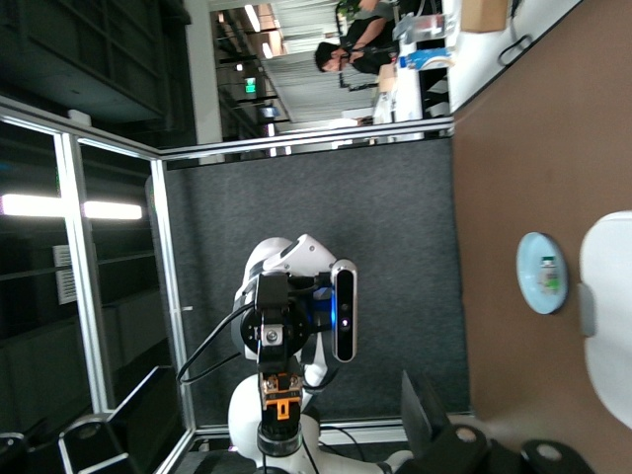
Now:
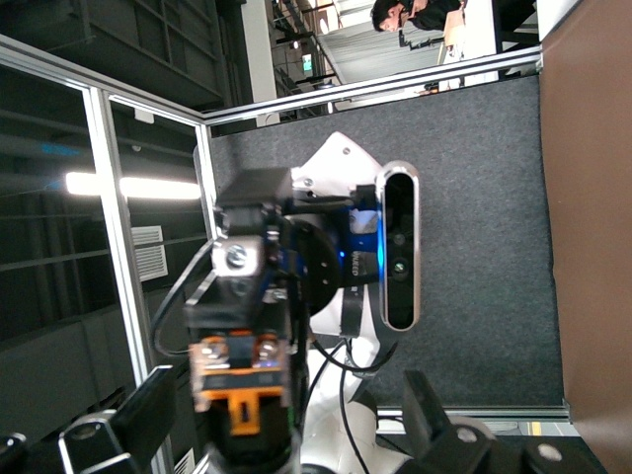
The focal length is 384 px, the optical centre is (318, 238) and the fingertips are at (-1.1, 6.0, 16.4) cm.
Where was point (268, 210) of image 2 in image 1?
[283, 310]
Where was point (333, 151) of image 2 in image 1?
[303, 249]
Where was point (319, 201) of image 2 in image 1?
[298, 287]
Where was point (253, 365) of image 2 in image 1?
[289, 388]
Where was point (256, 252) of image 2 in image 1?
[281, 333]
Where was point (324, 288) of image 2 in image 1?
[301, 339]
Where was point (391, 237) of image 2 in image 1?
[340, 306]
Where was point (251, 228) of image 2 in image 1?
[276, 320]
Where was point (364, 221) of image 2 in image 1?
[322, 291]
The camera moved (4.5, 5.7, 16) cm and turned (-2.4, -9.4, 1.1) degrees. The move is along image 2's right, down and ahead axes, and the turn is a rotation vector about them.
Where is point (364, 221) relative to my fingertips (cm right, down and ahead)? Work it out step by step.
In image 1: (322, 291)
Lens distortion: small
Without the rotation = (322, 291) rotated by (2.4, 9.4, -1.1) degrees = (386, 275)
Disparity in y = 275 - 221 = 54 px
Pixels from centre = 275 - 238 = 37 px
Depth = (focal length * move down - pixels from centre * move ahead) / disparity = (384 * 5.7 - 37 * 16) / 54 = (2188.8 - 592) / 54 = 1596.8 / 54 = 29.6 cm
Right of the camera = (x - centre x) * depth / focal length = (364 - 318) * 29.6 / 384 = 3.5 cm
Down from the camera = (y - centre y) * depth / focal length = (221 - 238) * 29.6 / 384 = -1.3 cm
From the fingertips = (right, down, depth) - fingertips = (3.5, -1.3, 29.6) - (-1.1, 6.0, 16.4) = (4.6, -7.3, 13.2) cm
Would the fingertips close on that exact spot? no
